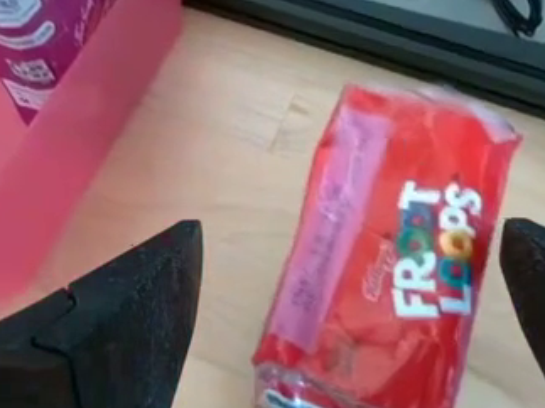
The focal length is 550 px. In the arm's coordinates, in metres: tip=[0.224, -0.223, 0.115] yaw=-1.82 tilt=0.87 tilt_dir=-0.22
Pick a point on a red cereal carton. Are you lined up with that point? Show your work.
Red cereal carton: at (360, 353)
Where the gripper would land, going straight down: (349, 247)
Gap right in the picture ≈ 0.001 m
Gap up in the picture ≈ -0.021 m
Picture right, in the arm's axes = (cos(yaw), sin(yaw)) = (cos(-1.82), sin(-1.82)) = (-0.247, -0.969)
Picture up, in the arm's axes = (-sin(yaw), cos(yaw)) = (0.969, -0.247)
Move = gap right × picture right + gap up × picture up = 0.001 × (-0.247, -0.969) + (-0.021) × (0.969, -0.247) = (-0.021, 0.004) m
New position = tip + move = (0.224, -0.223) + (-0.021, 0.004) = (0.203, -0.219) m
Length of the move = √((-0.021)² + 0.004²) = 0.021 m
Lined up (within 0.02 m)? 0.021 ≥ 0.02, so no
